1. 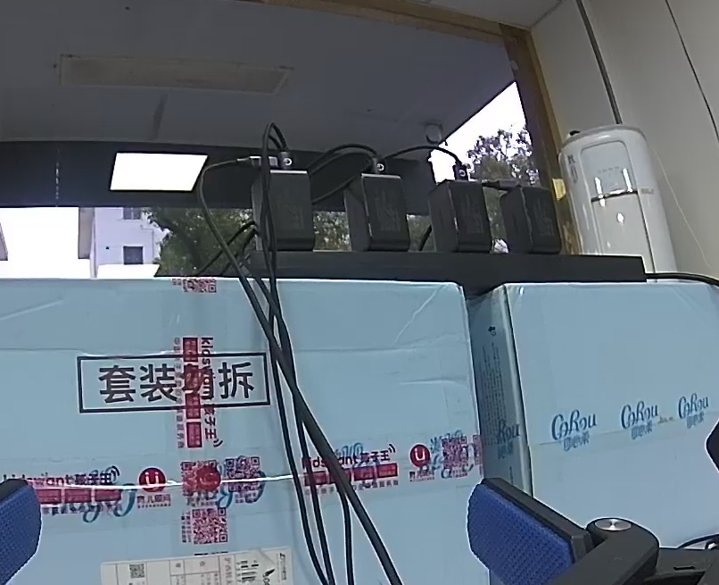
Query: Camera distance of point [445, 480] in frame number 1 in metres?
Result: 0.51 m
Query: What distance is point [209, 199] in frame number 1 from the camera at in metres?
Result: 4.10 m
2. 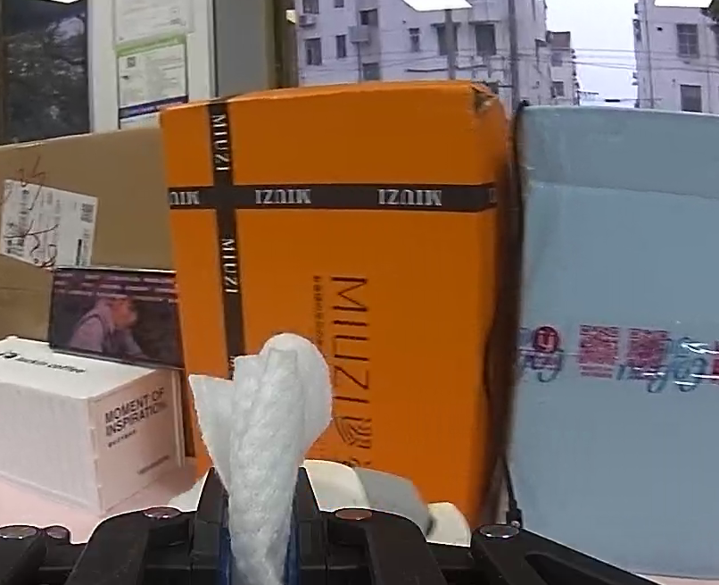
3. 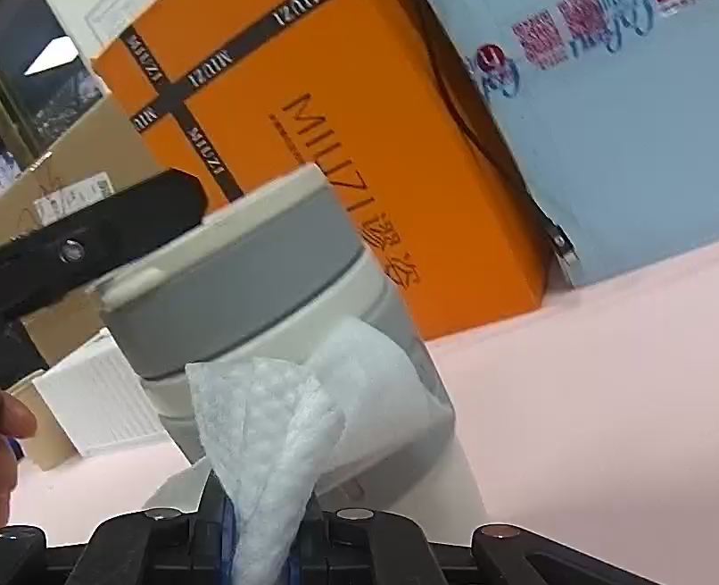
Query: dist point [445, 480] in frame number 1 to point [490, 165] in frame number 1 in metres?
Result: 3.39 m
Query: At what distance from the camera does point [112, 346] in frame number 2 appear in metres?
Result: 0.53 m
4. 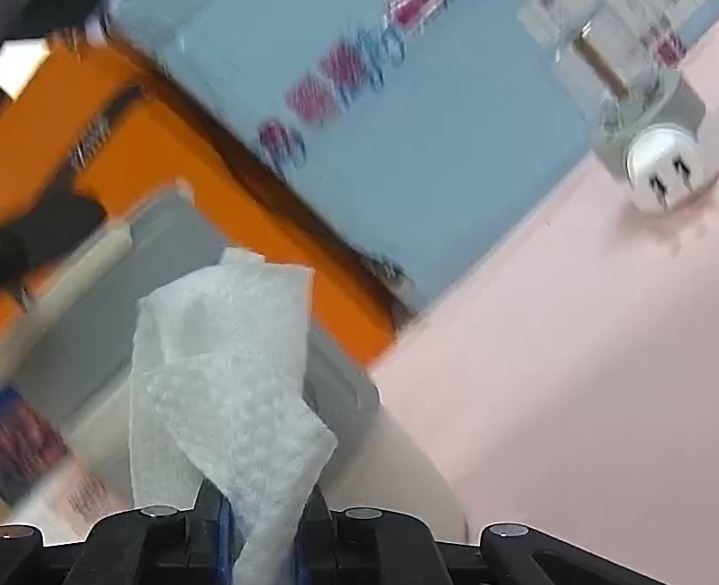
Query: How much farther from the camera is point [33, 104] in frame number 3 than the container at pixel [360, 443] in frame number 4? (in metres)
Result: 3.03 m
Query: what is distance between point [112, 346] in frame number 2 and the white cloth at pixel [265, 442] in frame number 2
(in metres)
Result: 0.46 m
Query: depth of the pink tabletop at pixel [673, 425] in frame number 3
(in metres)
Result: 0.24 m
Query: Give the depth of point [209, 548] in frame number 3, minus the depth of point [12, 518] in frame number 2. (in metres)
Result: -0.35 m
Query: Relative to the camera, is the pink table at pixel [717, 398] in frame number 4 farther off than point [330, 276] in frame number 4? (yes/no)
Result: no
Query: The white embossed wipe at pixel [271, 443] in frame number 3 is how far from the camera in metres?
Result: 0.11 m
